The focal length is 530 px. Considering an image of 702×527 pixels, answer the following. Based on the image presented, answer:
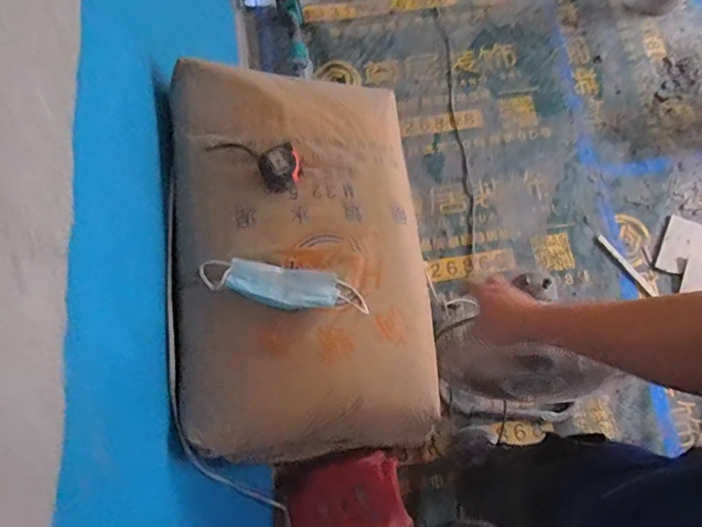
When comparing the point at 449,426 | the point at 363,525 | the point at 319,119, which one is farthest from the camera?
the point at 449,426

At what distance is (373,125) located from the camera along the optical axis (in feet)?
3.246

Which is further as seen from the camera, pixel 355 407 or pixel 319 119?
pixel 319 119

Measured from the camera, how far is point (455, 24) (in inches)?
72.71

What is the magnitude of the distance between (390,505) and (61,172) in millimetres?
976

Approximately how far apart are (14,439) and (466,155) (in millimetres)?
1425

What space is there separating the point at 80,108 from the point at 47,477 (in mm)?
449

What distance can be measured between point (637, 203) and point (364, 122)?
40.48 inches

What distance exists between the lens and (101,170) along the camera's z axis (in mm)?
754

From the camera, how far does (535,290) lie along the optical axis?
110.4cm

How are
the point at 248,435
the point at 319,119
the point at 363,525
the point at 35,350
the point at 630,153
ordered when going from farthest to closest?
the point at 630,153 → the point at 363,525 → the point at 319,119 → the point at 248,435 → the point at 35,350

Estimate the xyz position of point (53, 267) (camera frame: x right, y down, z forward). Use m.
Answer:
(-0.310, 0.007, 0.614)

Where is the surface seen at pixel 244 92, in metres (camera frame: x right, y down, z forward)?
(-0.173, -0.285, 0.958)

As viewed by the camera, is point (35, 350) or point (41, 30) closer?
point (35, 350)

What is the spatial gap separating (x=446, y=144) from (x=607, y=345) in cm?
125.6

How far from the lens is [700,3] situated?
67.37 inches

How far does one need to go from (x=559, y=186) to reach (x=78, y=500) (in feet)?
4.765

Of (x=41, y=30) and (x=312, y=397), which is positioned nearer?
(x=41, y=30)

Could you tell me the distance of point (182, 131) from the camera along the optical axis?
0.949 metres

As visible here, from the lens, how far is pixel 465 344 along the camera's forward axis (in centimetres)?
105.7

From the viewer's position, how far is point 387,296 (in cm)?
87.0

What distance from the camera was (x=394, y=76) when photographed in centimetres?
183.3

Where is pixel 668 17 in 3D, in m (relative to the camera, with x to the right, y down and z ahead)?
(1.096, -0.847, 1.766)
